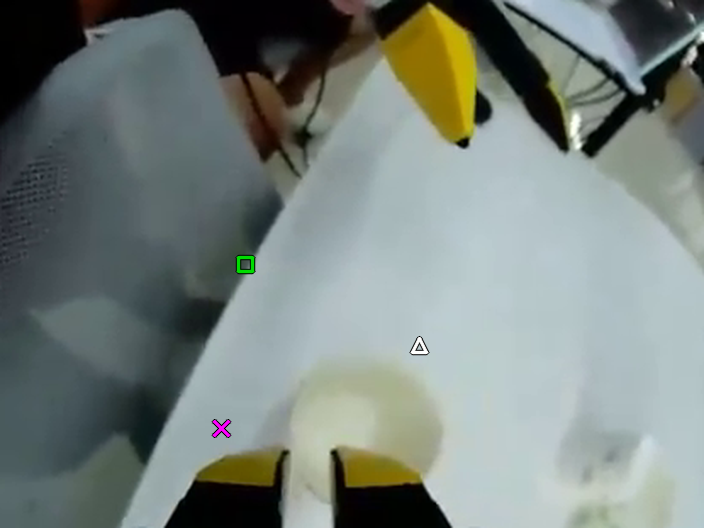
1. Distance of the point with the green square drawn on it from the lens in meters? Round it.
0.30 m
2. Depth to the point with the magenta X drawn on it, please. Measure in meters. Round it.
0.21 m
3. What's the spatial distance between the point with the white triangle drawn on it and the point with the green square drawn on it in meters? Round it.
0.16 m
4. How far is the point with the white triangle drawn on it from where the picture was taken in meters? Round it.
0.27 m
